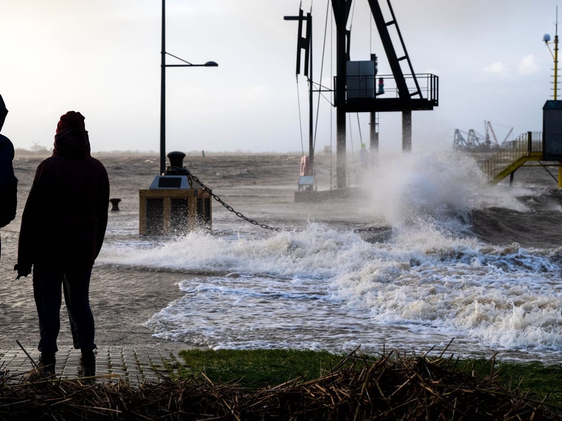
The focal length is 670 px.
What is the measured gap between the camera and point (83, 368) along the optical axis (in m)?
4.51

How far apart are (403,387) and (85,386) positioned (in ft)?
3.96

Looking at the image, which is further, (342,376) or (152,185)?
(152,185)

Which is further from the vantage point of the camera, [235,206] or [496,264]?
[235,206]

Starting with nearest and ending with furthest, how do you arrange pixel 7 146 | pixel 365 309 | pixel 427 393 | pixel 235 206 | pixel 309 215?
pixel 427 393, pixel 7 146, pixel 365 309, pixel 309 215, pixel 235 206

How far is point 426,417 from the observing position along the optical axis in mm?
2101

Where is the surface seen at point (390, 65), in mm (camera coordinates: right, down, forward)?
(4611, -6123, 28310)

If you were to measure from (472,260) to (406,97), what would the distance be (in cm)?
1724

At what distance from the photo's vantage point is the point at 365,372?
2382 millimetres

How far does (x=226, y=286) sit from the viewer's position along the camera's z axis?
980 cm

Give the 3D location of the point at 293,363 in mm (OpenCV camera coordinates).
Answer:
(98, 1168, 5106)

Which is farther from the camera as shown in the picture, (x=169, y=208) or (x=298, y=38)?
(x=298, y=38)

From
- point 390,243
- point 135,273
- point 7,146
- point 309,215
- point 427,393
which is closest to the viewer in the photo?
point 427,393

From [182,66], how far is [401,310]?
1306cm

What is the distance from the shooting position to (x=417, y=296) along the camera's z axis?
8.67 meters

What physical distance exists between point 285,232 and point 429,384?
11.5 m

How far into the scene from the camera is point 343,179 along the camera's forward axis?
110 feet

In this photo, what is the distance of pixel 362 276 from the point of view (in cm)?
1012

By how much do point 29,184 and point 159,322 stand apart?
44967 mm

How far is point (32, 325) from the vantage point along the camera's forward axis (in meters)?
6.84

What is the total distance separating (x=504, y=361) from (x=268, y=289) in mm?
4445

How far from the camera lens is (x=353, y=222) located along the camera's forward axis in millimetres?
20595

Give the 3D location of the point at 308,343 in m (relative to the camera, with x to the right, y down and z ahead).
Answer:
(0.25, 1.25, 6.33)
